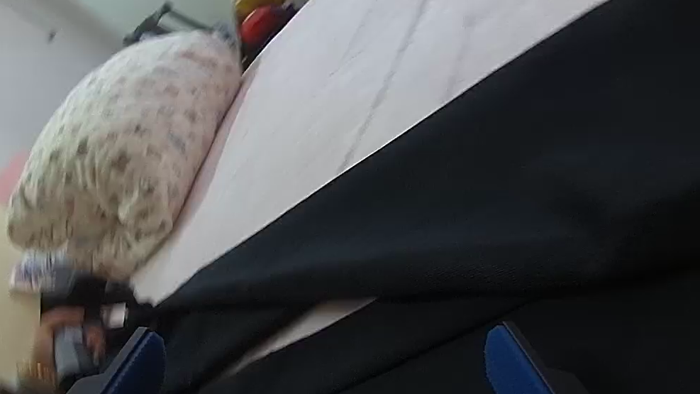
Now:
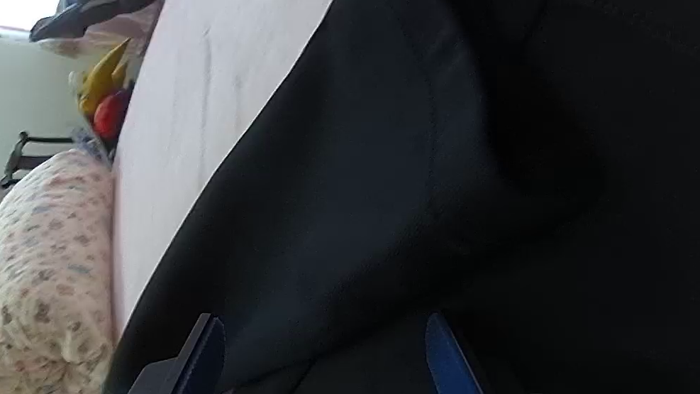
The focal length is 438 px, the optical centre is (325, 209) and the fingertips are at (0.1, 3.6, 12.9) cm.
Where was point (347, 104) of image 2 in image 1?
[653, 61]
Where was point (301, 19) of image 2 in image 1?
out of view
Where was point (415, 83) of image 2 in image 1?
out of view
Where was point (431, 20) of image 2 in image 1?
out of view
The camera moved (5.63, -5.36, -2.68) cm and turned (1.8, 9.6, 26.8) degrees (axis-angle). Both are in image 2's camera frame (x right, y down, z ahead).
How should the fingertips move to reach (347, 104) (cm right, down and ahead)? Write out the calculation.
In image 1: (653, 61)
Lens distortion: too large to triangulate
Estimated depth ≈ 16.0 cm
Right of the camera = (x − centre x) × depth / focal length = (347 − 325) × 16.0 / 438 = 0.8 cm
Down from the camera = (y − centre y) × depth / focal length = (104 − 209) × 16.0 / 438 = -3.8 cm
Offset = (right, down, depth) − fingertips = (0.8, -3.8, 16.0) − (0.1, 3.6, 12.9) = (0.7, -7.4, 3.1) cm
Between the fingers? no
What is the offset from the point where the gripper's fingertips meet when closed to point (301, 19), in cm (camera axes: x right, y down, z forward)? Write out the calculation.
In image 1: out of view, so can't triangulate
Estimated depth ≈ 24.6 cm
Right of the camera ≈ -1.4 cm
Down from the camera ≈ -11.5 cm
Offset = (right, down, depth) − fingertips = (-1.4, -11.5, 24.6) − (0.1, 3.6, 12.9) = (-1.5, -15.1, 11.7) cm
Between the fingers? no
